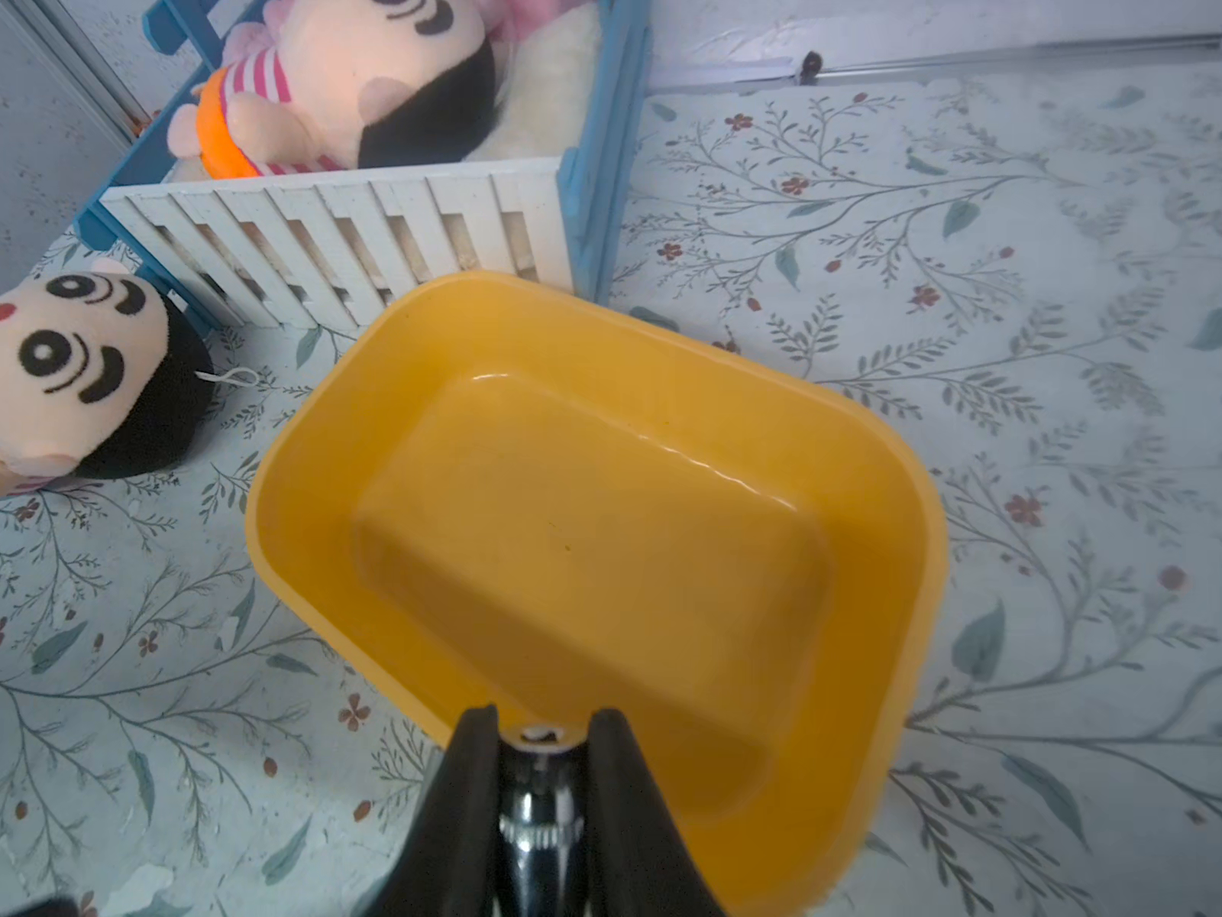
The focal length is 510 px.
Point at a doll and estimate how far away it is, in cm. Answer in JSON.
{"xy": [353, 86], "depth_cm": 25.3}
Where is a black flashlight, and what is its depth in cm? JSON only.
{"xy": [540, 793], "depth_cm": 7.6}
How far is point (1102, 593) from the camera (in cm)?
19.8
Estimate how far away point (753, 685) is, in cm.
20.5
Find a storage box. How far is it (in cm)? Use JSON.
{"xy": [591, 539], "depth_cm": 24.5}
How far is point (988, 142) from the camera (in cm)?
31.4
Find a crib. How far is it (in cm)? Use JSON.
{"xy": [370, 230], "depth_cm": 26.9}
